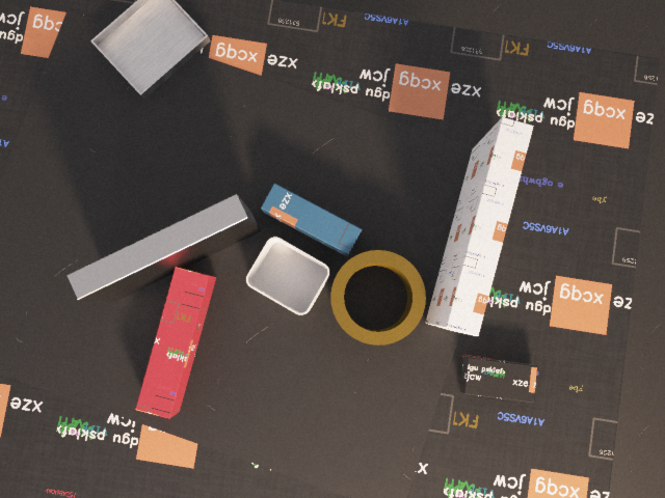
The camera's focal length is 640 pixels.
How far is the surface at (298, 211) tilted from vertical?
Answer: 90°.
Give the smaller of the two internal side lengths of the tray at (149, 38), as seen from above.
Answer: 8.6 cm.
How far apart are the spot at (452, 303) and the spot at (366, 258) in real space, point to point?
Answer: 12.7 cm.
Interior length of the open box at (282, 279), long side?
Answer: 7.6 cm.
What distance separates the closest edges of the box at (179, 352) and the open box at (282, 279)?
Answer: 4.1 cm.
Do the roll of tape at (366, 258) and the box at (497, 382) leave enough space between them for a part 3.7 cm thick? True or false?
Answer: True.
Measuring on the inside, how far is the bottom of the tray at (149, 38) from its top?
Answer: 1.3 cm.
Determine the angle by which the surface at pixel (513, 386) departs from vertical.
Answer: 90°.
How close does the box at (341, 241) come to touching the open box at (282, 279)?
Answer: 2.0 cm.
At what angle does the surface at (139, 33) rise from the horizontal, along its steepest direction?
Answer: 0°.
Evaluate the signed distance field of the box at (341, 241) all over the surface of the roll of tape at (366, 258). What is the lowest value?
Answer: 0.6 cm.
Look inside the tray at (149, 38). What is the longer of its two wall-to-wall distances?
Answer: 10.3 cm.
